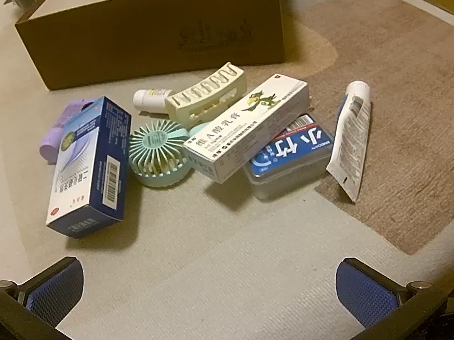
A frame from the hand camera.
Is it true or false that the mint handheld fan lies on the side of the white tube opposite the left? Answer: False.
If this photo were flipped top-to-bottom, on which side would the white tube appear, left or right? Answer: Right.
